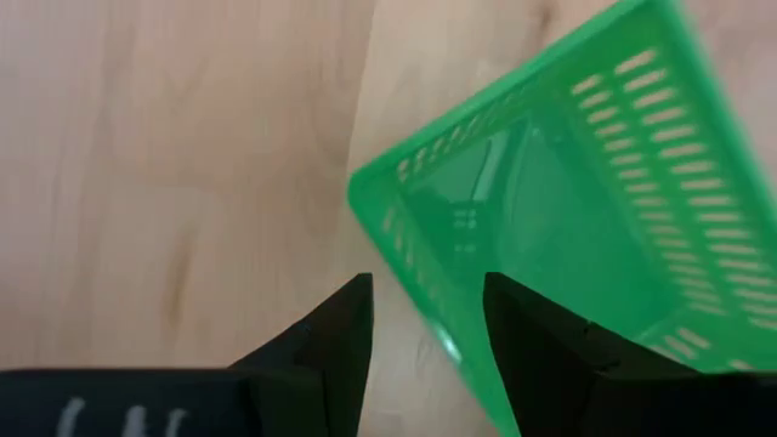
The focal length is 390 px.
The green basket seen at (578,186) lies at roughly 0.175m from the camera.
To line the gripper up with the green basket, it needs to move 0.073m to the right.
